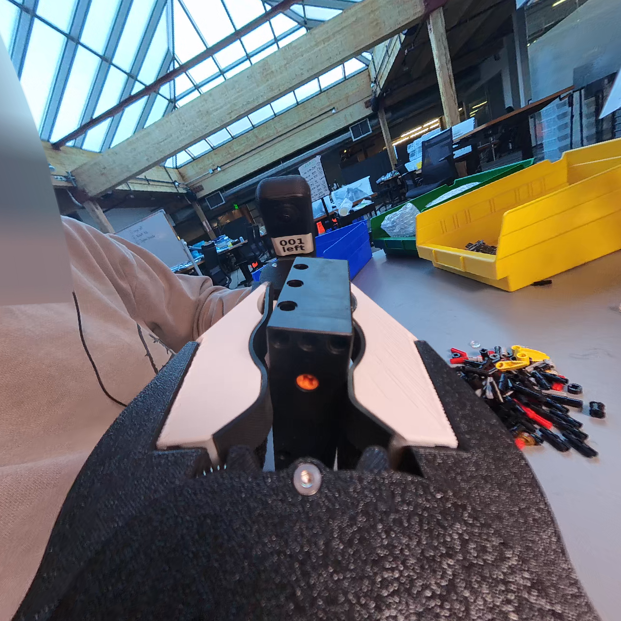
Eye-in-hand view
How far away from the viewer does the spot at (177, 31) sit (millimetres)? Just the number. 4589
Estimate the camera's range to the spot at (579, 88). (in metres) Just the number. 3.689
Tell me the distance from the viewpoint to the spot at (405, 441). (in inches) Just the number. 2.5
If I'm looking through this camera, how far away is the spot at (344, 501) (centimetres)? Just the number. 4.8
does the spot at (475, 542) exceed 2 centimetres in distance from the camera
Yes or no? Yes.
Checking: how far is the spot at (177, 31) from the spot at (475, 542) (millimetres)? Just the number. 7128
